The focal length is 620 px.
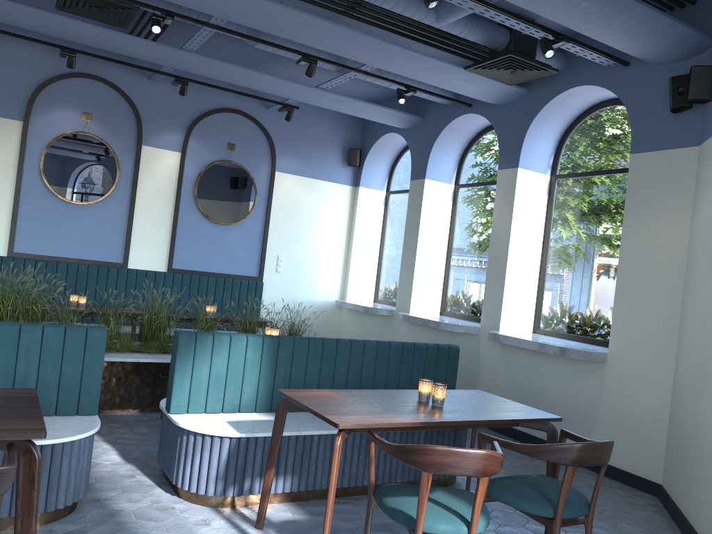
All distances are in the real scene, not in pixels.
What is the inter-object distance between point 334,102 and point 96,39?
2.63 meters

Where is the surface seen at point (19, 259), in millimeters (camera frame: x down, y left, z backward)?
(-82, 3788, -6948)

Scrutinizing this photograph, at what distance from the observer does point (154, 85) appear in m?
7.65

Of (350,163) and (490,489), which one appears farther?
(350,163)

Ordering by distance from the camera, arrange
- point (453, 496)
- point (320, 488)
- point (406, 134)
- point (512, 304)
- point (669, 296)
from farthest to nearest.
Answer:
point (406, 134), point (512, 304), point (669, 296), point (320, 488), point (453, 496)

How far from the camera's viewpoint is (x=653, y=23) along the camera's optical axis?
172 inches

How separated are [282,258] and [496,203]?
10.9 ft

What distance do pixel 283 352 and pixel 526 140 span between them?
366 centimetres

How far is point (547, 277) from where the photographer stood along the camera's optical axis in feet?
21.2

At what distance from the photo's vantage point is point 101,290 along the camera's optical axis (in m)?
7.39

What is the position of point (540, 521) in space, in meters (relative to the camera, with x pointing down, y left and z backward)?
(1.19, -0.86, -2.88)

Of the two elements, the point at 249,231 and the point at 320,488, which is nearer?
the point at 320,488

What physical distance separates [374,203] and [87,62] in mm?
4213

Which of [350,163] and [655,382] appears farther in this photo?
[350,163]

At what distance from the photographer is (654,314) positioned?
4.85m

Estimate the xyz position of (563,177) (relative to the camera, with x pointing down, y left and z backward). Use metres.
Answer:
(-0.93, -2.15, -6.40)

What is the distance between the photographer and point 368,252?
9.21 metres

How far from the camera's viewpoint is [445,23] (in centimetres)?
514

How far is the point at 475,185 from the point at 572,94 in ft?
6.17

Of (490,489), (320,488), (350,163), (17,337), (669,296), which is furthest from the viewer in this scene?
(350,163)

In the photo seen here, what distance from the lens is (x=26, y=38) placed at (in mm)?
6460

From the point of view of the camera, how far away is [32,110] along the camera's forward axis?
7.00 m

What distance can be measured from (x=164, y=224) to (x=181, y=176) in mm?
650
